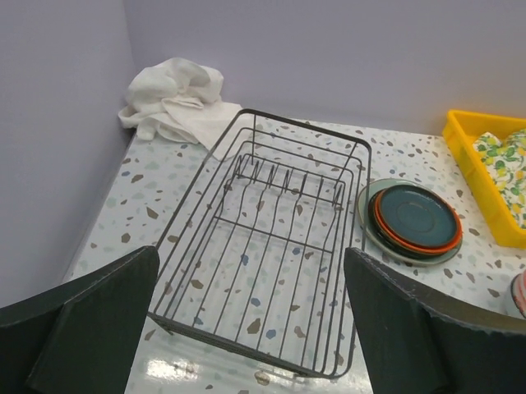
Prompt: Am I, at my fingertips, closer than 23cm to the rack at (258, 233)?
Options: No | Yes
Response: No

